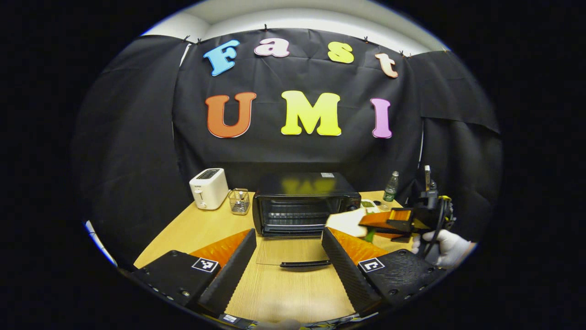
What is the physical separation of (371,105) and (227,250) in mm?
932

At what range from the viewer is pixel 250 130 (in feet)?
2.366

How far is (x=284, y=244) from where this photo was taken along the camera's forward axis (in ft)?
1.383

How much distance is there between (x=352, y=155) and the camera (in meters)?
0.767

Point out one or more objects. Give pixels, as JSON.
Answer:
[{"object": "table", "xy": [284, 293]}]

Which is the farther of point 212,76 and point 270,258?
point 212,76

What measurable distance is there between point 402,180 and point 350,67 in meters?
0.892

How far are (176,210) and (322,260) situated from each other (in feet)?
2.978

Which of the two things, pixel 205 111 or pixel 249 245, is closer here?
pixel 249 245

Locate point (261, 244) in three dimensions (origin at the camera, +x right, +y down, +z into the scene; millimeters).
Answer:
(-97, 284, 411)

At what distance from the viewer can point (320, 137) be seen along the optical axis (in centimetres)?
73.8

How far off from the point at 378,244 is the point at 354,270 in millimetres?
463

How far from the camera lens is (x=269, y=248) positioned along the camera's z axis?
0.398 meters

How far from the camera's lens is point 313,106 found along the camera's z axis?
2.303 feet

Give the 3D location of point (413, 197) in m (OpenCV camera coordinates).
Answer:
(0.869, 0.230, 0.741)

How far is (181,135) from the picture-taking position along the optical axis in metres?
0.692

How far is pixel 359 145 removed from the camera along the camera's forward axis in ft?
2.463
